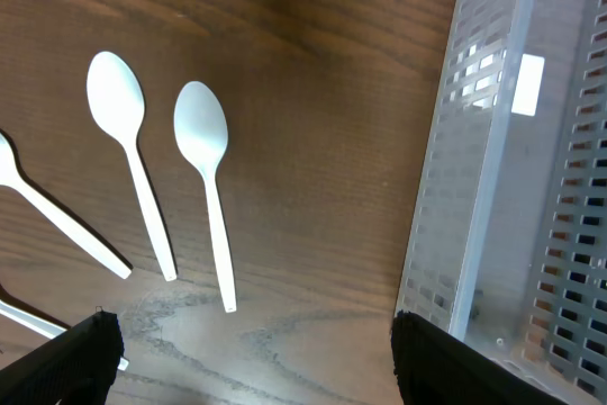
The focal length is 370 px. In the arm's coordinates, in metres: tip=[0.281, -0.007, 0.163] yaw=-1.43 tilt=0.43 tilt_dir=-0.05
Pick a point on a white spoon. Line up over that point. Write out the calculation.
White spoon: at (116, 99)
Going straight down, the gripper lands at: (229, 240)
Offset right in the picture ≈ -0.082 m
Offset up in the picture ≈ 0.101 m
Picture right, in the arm's axes = (cos(yaw), sin(yaw)) = (cos(-1.43), sin(-1.43)) = (0.140, -0.990)
Picture up, in the arm's axes = (-sin(yaw), cos(yaw)) = (0.990, 0.140)
Move = offset right × picture right + offset up × picture up = -0.082 × (0.140, -0.990) + 0.101 × (0.990, 0.140) = (0.089, 0.095) m
Goal = tip + move = (0.281, -0.007) + (0.089, 0.095) = (0.370, 0.088) m
Length of the move = √(0.089² + 0.095²) = 0.130 m
Lined up to begin with (within 0.02 m)? 0.130 ≥ 0.02, so no
